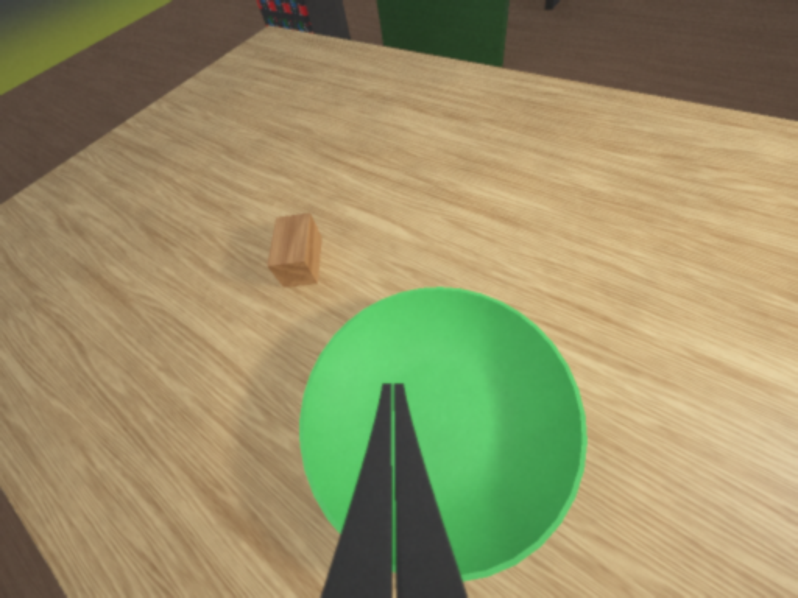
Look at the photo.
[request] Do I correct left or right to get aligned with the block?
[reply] Left.
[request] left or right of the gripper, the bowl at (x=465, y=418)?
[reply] Right.
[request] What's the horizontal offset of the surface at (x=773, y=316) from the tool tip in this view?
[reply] 30.0 centimetres right.
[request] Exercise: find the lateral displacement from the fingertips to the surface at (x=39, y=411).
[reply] 32.3 centimetres left.
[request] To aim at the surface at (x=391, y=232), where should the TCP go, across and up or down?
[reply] 0.0 centimetres left, 5.1 centimetres up.
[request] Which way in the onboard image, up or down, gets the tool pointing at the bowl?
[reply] Down.
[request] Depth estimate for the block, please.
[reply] 32.9 centimetres.
